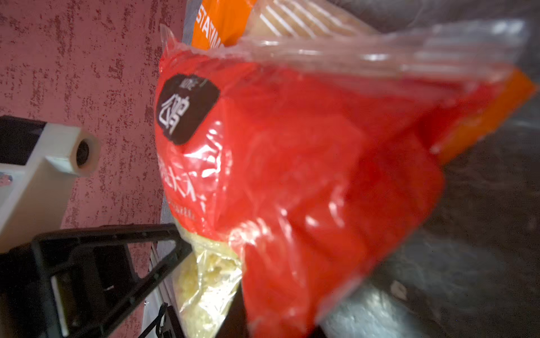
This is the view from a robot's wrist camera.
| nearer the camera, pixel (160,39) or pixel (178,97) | pixel (178,97) |
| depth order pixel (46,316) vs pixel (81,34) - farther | pixel (81,34) |
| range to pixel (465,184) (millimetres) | 77 |
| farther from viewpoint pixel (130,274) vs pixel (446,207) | pixel (130,274) |
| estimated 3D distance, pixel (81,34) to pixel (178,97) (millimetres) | 484 |
